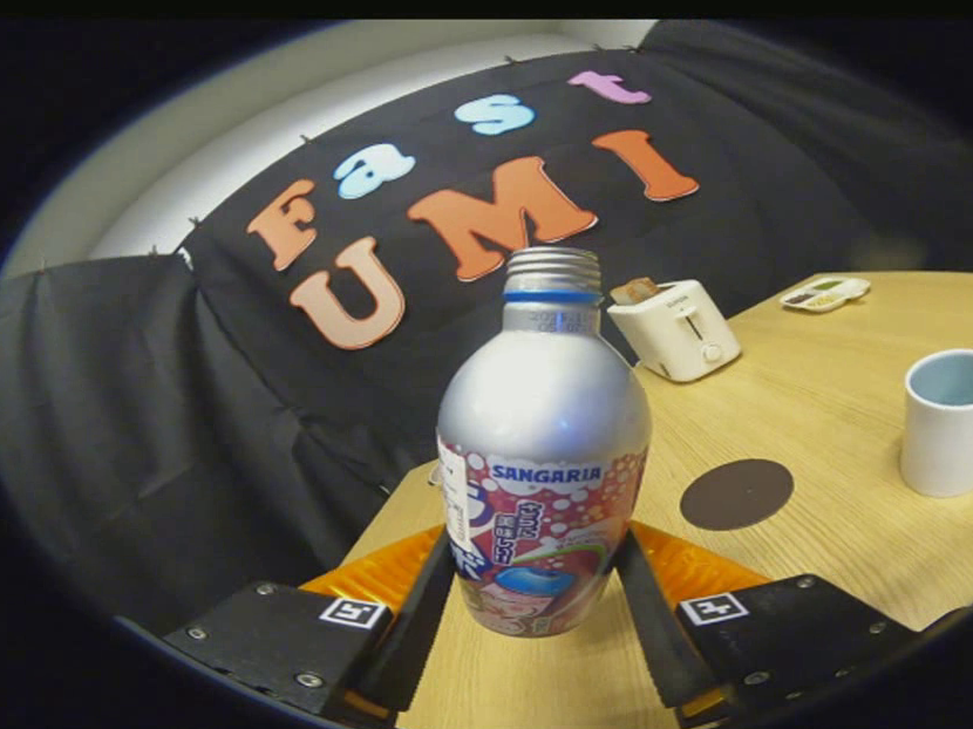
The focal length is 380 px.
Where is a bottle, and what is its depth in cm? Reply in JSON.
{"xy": [543, 461], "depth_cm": 9.2}
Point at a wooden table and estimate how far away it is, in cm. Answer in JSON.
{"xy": [818, 390], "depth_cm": 30.0}
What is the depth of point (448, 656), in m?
0.23
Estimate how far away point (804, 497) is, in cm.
20.2
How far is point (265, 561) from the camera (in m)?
0.70
